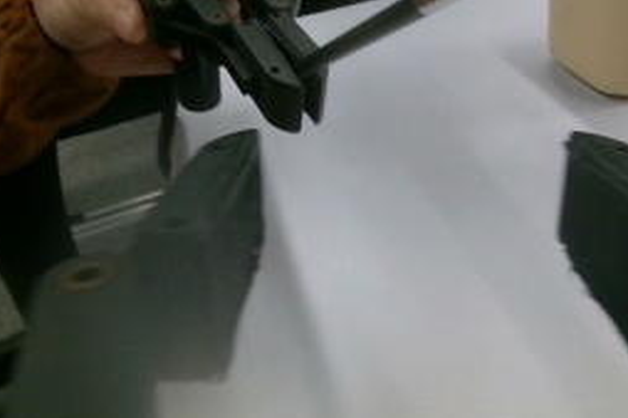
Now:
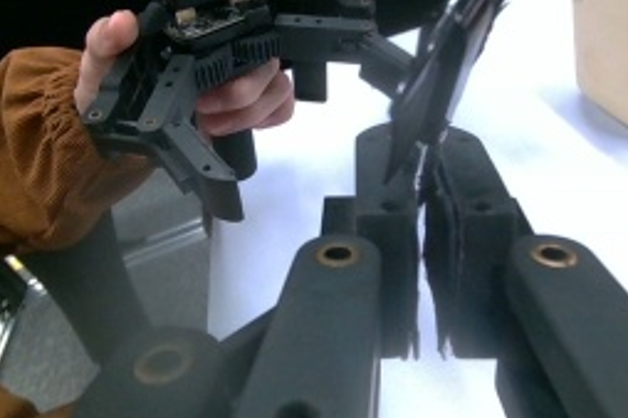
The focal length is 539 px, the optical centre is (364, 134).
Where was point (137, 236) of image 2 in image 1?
[74, 212]
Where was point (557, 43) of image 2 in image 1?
[527, 15]
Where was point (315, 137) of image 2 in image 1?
hidden
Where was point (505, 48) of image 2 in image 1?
[476, 17]
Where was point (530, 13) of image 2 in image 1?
out of view
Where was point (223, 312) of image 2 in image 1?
hidden
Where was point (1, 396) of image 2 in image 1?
out of view
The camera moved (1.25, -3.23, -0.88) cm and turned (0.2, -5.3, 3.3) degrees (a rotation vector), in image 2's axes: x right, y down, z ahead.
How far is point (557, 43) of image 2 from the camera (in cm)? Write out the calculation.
In image 1: (527, 15)
Lens distortion: small
With the camera's turn undone = (527, 15) rotated by (-0.2, 5.3, -3.3) degrees = (576, 2)
Disparity in y = 2 - 43 = -41 px
Pixels from centre = 2 - 134 = -132 px
Depth = (focal length * move down - pixels from centre * move ahead) / disparity = (539 * (-3.23) - (-132) * (-0.88)) / (-41) = (-1740.97 - 116.16) / (-41) = -1857.13 / (-41) = 45.3 cm
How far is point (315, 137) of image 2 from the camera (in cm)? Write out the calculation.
In image 1: hidden, so can't triangulate
Estimated depth ~ 44.3 cm
